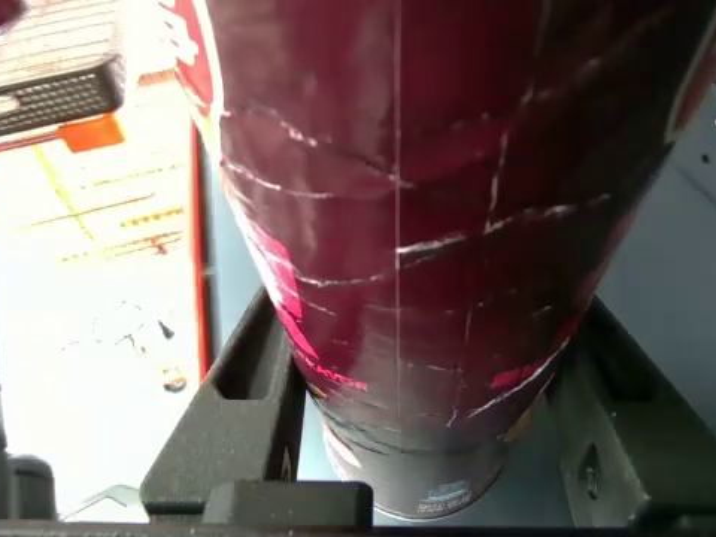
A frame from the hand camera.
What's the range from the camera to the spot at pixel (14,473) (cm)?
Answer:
40.7
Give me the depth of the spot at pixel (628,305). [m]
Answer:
0.236
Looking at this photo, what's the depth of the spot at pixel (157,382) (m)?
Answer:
1.227
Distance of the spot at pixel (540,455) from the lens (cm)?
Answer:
19.7
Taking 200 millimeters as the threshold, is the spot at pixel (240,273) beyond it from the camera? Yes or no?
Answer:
yes
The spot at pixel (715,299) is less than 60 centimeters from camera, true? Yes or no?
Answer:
yes
